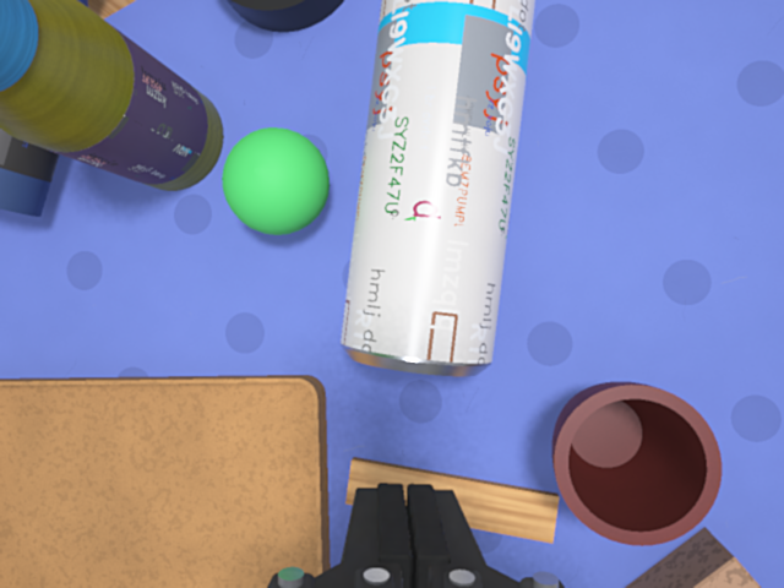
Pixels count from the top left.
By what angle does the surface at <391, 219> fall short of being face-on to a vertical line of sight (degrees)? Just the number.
23

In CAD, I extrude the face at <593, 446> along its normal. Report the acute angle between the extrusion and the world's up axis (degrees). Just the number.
0

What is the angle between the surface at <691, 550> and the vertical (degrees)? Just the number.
0

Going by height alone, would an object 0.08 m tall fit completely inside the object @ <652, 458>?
No.

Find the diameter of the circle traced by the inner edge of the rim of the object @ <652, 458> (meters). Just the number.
0.04

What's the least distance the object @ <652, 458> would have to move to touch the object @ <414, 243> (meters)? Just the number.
0.03

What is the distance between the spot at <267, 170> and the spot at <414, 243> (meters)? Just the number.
0.06

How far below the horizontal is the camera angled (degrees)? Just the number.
81

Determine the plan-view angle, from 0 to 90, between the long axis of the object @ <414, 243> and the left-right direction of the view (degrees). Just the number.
83

